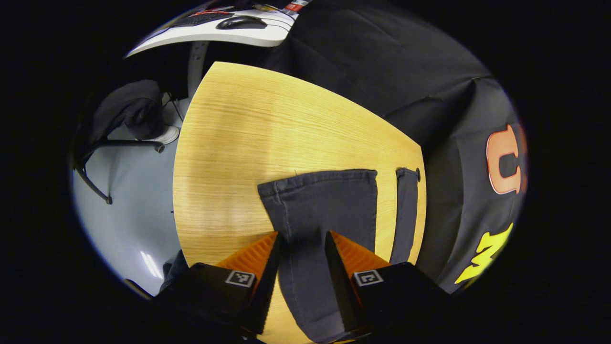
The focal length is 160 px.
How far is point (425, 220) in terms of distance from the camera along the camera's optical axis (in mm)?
455

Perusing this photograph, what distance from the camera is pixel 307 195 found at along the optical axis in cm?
16.2

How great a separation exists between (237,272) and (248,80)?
0.214 metres

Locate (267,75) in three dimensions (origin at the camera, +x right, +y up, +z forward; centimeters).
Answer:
(-5.1, 15.5, 16.1)

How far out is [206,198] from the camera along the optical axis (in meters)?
0.110

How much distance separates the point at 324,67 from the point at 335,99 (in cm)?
44.9

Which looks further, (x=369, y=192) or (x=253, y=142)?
(x=369, y=192)

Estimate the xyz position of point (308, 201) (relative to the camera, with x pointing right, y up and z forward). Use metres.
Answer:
(0.003, -0.032, 0.161)

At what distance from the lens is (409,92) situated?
426 millimetres

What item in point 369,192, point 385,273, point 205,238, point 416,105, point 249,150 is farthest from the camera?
point 416,105

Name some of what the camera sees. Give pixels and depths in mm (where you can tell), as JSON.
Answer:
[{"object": "dark office chair", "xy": [129, 107]}, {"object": "grey floor", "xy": [123, 201]}, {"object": "wooden table", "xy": [248, 123], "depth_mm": 142}, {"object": "mouse", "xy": [241, 22]}]

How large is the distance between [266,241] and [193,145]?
4.62 inches

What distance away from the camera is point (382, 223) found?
242 millimetres

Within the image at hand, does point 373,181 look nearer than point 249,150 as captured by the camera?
No

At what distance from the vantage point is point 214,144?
0.394 feet

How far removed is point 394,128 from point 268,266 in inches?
17.03

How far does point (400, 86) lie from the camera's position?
421 millimetres

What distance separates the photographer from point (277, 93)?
0.546 ft
